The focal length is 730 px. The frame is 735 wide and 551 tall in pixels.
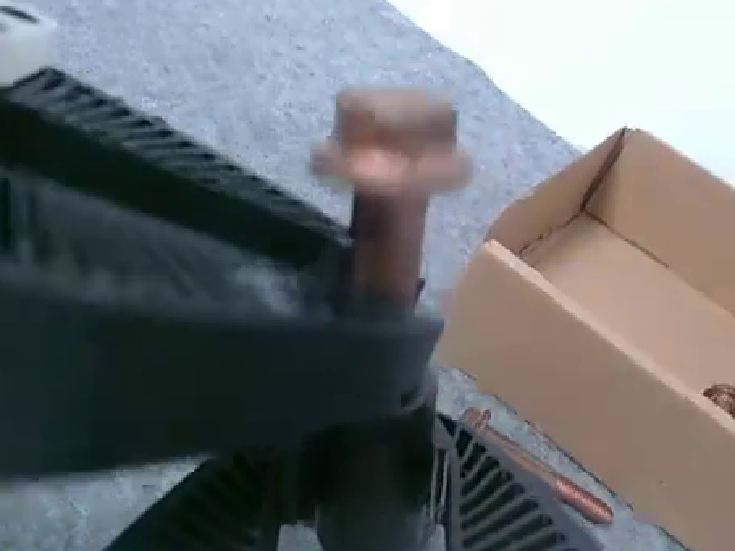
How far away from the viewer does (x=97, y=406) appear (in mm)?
71

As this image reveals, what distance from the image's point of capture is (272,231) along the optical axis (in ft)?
0.361

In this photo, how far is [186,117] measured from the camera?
0.413m

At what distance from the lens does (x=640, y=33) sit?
1.544ft

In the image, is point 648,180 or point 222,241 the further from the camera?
point 648,180

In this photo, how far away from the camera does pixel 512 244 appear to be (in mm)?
375

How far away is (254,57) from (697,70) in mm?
283

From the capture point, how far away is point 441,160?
0.297 ft

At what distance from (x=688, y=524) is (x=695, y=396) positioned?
0.064 metres

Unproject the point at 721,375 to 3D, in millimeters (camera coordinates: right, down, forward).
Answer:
(195, 55, 389)

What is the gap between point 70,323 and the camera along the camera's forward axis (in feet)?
0.220

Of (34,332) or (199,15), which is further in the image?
(199,15)

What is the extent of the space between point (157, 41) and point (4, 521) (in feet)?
1.026

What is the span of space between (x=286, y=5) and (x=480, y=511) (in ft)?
1.662

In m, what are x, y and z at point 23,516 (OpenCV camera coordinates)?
(-0.110, 0.078, 0.241)

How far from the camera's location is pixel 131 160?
10.6 cm

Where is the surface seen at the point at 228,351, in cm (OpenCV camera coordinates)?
(-1.5, 0.8, 7.7)

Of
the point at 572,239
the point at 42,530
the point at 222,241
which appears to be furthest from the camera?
the point at 572,239

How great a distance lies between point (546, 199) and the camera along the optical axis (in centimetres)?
37.6

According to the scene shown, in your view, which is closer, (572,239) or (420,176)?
(420,176)

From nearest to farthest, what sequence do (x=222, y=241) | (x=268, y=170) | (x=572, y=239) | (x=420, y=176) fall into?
1. (x=420, y=176)
2. (x=222, y=241)
3. (x=268, y=170)
4. (x=572, y=239)

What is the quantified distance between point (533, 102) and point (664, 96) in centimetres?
10.1

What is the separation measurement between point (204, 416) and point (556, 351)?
0.242 m
